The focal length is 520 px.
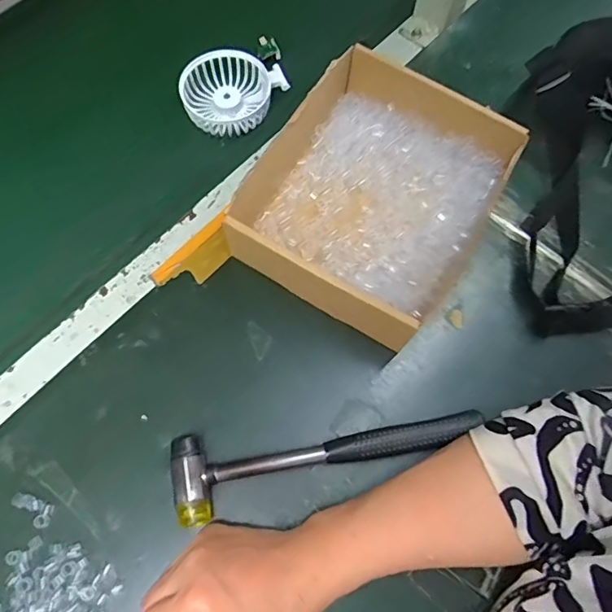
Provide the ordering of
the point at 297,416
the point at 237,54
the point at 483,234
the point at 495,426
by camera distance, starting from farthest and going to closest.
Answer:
1. the point at 237,54
2. the point at 483,234
3. the point at 297,416
4. the point at 495,426

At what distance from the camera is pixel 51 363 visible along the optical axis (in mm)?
427

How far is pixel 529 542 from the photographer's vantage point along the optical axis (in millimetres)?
332

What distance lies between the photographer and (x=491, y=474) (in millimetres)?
342

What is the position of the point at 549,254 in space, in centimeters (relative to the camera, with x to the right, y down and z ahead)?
(22.0, -4.7, 47.3)

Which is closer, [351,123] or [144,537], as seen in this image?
[144,537]

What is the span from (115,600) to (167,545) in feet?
0.155

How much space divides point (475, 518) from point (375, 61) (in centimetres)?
37.2

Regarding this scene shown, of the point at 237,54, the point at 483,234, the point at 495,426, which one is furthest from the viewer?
the point at 237,54

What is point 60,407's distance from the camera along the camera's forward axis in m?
0.407

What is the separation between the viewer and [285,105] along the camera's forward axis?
553 millimetres

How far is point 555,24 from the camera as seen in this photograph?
85.0 cm

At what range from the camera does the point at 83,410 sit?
16.06 inches

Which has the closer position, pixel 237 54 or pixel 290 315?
pixel 290 315

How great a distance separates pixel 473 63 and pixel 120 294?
0.421m

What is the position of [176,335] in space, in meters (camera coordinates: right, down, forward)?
(-0.107, 0.025, 0.433)

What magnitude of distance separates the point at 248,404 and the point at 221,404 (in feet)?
0.069

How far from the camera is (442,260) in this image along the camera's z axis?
446 mm

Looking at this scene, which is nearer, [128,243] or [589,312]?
[589,312]

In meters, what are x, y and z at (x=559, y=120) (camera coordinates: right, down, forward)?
(0.232, -0.169, 0.479)

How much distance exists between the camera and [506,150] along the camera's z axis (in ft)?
1.461

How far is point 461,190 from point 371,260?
0.100 meters

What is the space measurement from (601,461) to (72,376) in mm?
383
